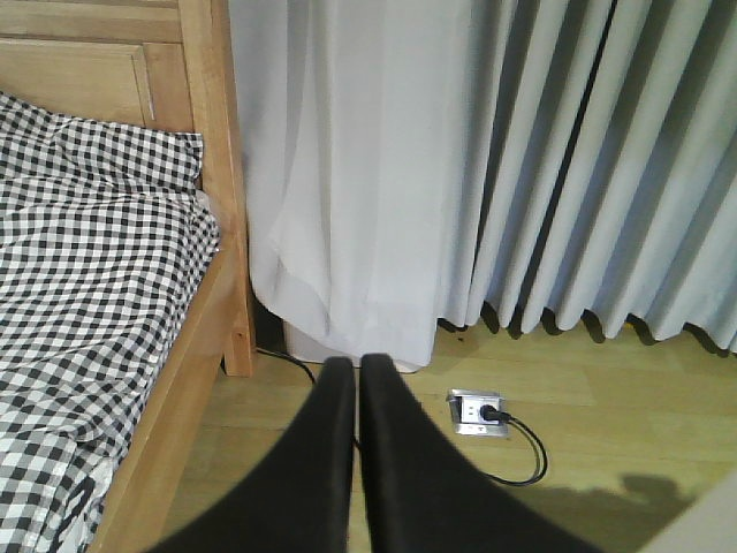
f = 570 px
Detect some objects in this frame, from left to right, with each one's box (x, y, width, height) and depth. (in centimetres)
1. black white checkered bedding: [0, 93, 219, 459], 82.1 cm
2. wooden bed frame: [0, 0, 254, 552], 93.1 cm
3. white curtain: [230, 0, 507, 368], 108.6 cm
4. silver floor socket box: [447, 389, 62, 49], 126.0 cm
5. black power cable: [480, 406, 69, 81], 124.5 cm

